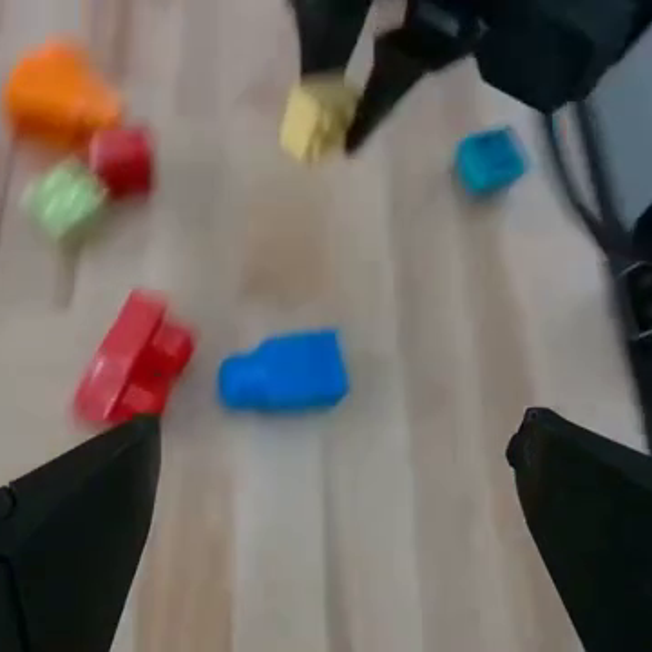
To keep the orange plastic block @ (62, 100) from colliding with the yellow studded block @ (323, 100), which sideways direction in the image should it not be moved, right or left?
Right.
If the orange plastic block @ (62, 100) is towed to the left on screen, is it being pulled toward the yellow studded block @ (323, 100)?
No.
